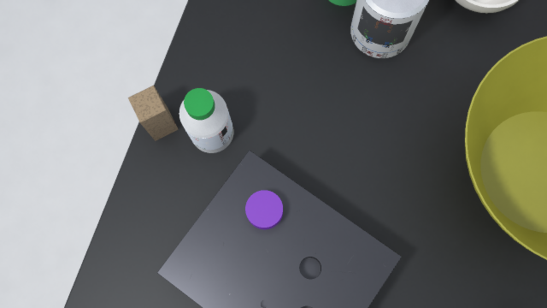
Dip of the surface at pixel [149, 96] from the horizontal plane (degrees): 0°
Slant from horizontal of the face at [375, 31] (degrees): 90°
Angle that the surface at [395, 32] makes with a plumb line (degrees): 0°
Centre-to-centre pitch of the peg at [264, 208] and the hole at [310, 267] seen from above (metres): 0.074 metres
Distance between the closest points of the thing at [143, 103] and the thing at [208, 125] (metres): 0.015 metres
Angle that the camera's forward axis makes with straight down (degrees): 14°
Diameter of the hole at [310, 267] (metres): 0.023 metres
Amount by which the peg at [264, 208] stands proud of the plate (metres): 0.017 metres
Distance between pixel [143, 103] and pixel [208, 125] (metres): 0.079 metres
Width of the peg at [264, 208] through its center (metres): 0.038 metres
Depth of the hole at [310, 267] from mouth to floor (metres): 0.014 metres
